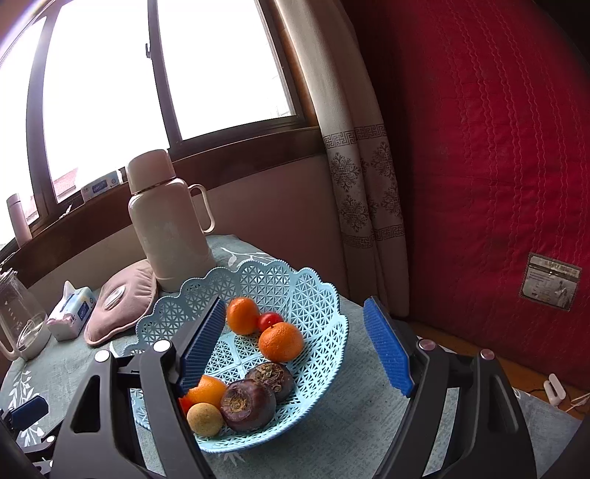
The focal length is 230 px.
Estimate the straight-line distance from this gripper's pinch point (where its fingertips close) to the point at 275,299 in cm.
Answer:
12.3

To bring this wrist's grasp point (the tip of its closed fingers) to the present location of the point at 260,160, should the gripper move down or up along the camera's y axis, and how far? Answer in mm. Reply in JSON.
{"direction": "up", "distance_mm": 299}

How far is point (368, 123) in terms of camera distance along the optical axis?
0.71m

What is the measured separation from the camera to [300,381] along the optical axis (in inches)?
6.30

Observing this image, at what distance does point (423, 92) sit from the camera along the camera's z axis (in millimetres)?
592

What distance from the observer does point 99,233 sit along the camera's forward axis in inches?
17.57

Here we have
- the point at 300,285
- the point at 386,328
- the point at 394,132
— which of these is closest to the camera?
the point at 386,328

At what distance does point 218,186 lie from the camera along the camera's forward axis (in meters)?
0.64

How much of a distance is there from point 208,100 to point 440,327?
1.38m

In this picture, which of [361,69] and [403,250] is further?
[403,250]

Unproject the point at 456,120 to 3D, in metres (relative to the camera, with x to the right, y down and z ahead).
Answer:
(0.569, -0.421, 0.547)

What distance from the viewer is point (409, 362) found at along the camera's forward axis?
0.214ft

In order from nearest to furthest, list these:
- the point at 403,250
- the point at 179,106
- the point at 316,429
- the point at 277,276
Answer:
the point at 316,429 → the point at 277,276 → the point at 179,106 → the point at 403,250

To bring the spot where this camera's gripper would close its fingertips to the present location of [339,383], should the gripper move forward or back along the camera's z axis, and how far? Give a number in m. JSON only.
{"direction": "forward", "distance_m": 0.025}

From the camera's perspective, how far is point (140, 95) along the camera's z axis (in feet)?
1.73

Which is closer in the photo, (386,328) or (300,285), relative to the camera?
(386,328)

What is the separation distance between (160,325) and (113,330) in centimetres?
13.1

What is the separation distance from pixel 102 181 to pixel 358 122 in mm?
829

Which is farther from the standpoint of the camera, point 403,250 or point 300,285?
point 403,250

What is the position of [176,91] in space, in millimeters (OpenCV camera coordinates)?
(-402, -524, 584)

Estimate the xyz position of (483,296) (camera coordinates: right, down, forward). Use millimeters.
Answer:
(765, 218, 650)

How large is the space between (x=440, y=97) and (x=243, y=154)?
72.5 centimetres

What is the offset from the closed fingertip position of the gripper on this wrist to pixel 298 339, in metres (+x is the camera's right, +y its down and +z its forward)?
(0.004, 0.047, 0.051)

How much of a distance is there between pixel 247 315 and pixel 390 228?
2.465 ft

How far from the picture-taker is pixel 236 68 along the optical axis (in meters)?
0.68

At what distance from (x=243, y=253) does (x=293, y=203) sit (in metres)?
0.42

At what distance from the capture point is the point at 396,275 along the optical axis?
2.913 ft
